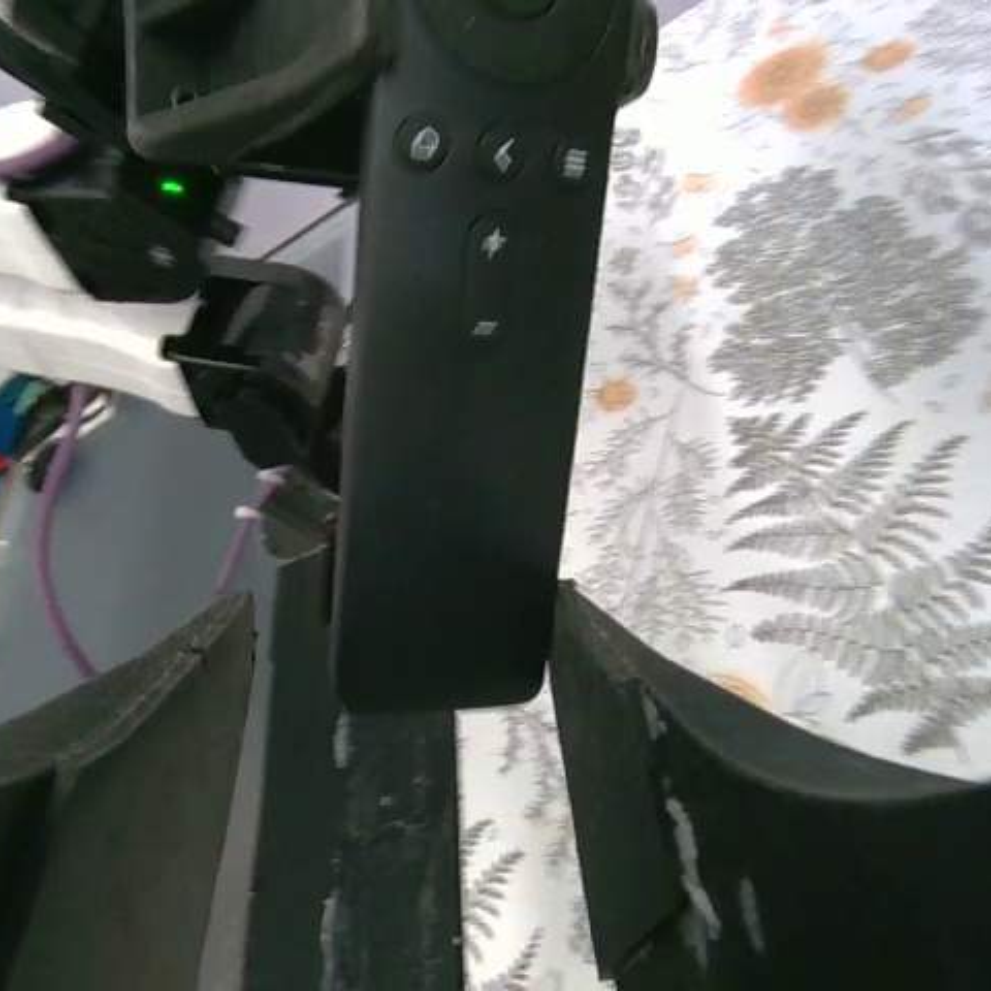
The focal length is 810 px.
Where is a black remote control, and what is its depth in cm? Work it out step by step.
Position in the image: (498, 98)
Edges: (353, 329), (581, 370)
Span in the image = sqrt((581 - 353)^2 + (370 - 329)^2) = 232 px
True span ≈ 3.6 cm
Depth = focal length * true span / span in the image = 810 * 3.6 / 232 = 12.6 cm
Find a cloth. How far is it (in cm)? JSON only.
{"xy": [818, 506], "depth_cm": 31.6}
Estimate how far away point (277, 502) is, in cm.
53.3
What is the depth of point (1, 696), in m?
0.646
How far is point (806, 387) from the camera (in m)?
0.344
